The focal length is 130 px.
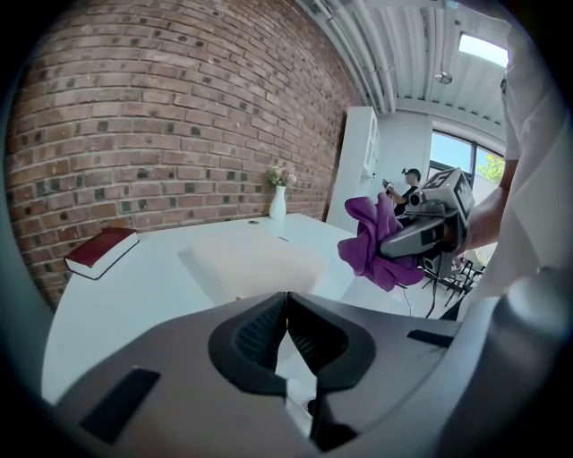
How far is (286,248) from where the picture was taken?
1.307 ft

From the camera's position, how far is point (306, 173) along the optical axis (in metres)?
1.091

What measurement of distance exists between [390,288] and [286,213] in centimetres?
96.2

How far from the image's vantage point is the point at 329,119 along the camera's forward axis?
3.552ft

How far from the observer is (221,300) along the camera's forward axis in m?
0.259

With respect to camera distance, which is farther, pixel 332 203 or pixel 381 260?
pixel 332 203

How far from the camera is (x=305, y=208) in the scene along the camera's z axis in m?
1.270

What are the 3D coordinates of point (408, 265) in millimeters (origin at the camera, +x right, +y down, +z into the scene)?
(153, 47, 135)

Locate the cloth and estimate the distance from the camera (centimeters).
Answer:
(362, 253), 15.1 centimeters

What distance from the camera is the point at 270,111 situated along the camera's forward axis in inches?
25.43

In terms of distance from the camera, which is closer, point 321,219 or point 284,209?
point 284,209

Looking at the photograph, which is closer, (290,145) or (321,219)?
(290,145)

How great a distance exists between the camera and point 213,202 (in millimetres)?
611

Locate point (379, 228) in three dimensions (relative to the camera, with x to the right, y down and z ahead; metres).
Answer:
(0.113, 0.001, 0.148)

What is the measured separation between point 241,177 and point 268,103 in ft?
1.544

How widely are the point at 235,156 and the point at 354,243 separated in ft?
2.248

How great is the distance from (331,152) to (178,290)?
1588 millimetres

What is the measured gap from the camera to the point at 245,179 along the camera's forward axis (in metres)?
0.702
